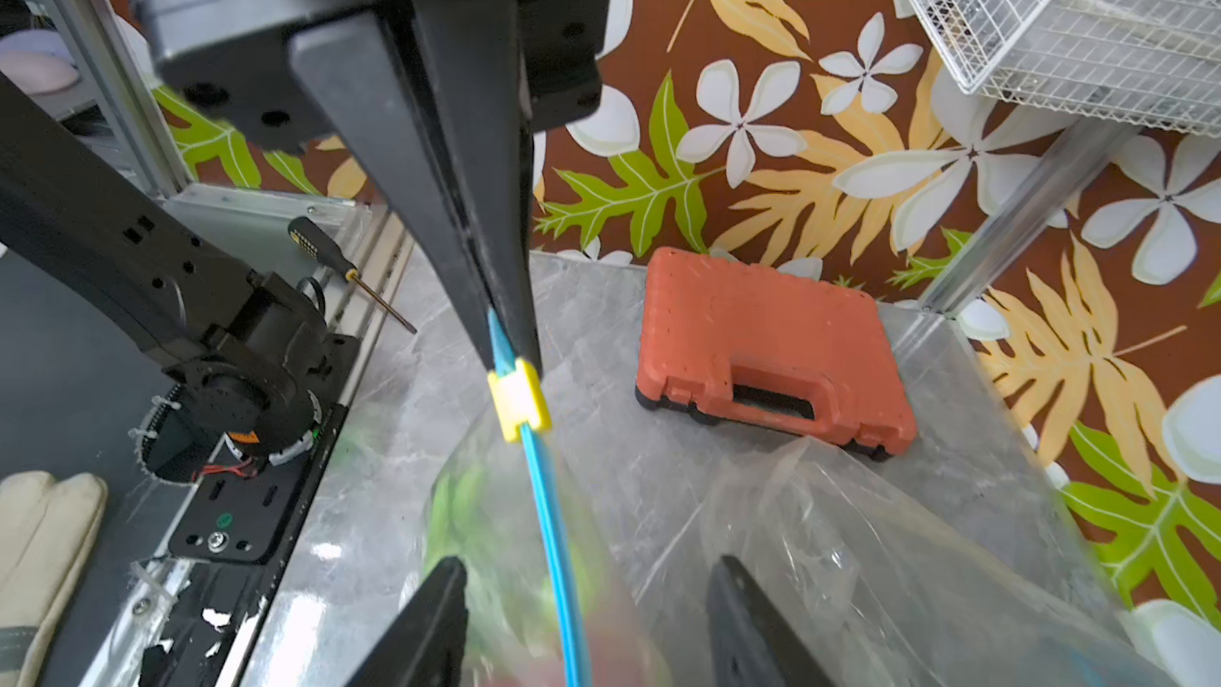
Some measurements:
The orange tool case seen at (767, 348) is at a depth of 0.507 meters.
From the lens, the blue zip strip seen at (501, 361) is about 0.106 meters away.
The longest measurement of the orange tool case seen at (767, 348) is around 0.267 meters.
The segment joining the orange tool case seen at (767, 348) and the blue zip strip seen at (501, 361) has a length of 0.451 meters.
